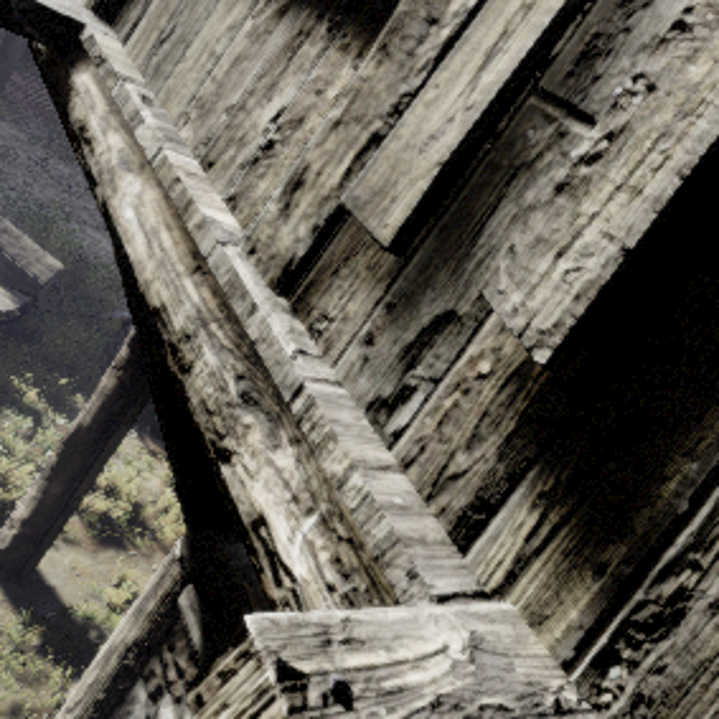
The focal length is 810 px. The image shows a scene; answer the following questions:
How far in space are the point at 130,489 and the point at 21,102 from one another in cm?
1400

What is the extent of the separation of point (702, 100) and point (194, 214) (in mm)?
1299

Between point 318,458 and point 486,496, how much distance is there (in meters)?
0.31

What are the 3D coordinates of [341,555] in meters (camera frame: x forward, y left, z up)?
(1.42, 0.01, -0.31)

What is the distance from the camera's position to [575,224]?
46.6 inches

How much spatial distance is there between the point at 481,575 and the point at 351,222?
778 mm

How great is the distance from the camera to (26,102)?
2060 centimetres

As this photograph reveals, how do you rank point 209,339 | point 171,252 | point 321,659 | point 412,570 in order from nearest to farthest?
point 321,659 < point 412,570 < point 209,339 < point 171,252

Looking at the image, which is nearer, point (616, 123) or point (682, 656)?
point (682, 656)

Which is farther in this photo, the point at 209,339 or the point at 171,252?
the point at 171,252

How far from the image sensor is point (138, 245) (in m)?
2.22

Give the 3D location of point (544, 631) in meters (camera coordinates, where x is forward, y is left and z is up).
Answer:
(1.22, -0.27, -0.38)

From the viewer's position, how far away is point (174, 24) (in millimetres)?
2695

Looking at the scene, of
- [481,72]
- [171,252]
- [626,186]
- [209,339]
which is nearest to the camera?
[626,186]

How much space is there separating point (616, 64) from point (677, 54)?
0.65ft

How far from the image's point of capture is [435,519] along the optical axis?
1.39 meters

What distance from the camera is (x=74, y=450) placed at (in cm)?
765

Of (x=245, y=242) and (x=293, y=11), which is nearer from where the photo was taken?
(x=245, y=242)

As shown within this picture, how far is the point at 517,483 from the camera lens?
4.25ft

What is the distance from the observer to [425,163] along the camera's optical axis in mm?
1531

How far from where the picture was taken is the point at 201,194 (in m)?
2.11

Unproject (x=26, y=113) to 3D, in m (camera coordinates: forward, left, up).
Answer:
(19.87, 7.63, 5.90)

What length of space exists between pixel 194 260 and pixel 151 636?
14.0 ft
